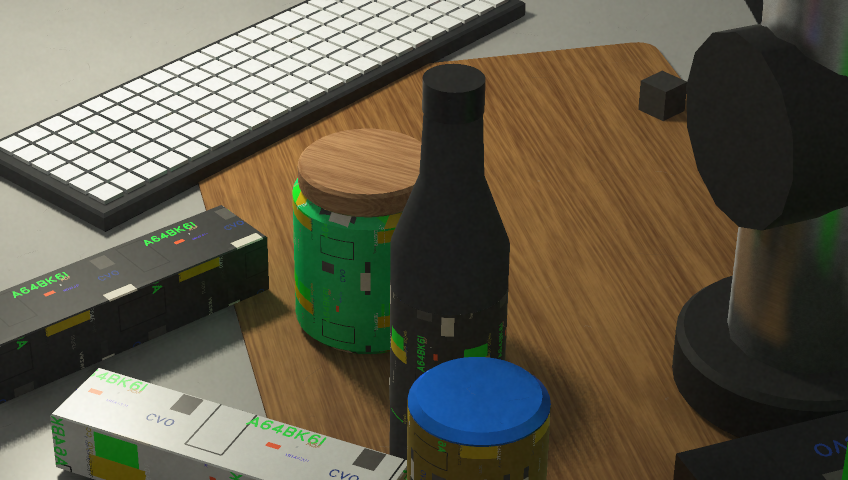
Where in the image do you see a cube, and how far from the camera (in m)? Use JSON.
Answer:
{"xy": [662, 95], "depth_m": 1.350}

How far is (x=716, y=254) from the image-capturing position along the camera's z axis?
1211 mm

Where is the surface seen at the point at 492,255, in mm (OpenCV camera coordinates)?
(34, 8, 940)

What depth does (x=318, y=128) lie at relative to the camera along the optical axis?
1344 millimetres

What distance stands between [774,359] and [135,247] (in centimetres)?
37.9

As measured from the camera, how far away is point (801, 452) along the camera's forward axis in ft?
3.225

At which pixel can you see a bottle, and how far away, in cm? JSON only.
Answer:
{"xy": [446, 246], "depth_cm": 93.1}

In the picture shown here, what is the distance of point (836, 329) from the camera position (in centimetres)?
103.1

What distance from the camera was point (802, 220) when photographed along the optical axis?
0.988 meters

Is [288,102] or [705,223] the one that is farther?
[288,102]

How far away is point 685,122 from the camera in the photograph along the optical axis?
1358 millimetres

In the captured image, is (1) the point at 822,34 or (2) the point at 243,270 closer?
(1) the point at 822,34

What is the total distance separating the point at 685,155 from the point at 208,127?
0.329 meters

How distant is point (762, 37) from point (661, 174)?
34.0cm

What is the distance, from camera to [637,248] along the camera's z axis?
1.216 meters

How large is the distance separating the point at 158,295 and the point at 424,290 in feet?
0.754

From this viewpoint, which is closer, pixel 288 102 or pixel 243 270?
pixel 243 270

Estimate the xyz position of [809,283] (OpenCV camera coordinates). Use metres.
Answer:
(0.204, 0.023, 1.014)

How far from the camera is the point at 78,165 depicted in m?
1.269
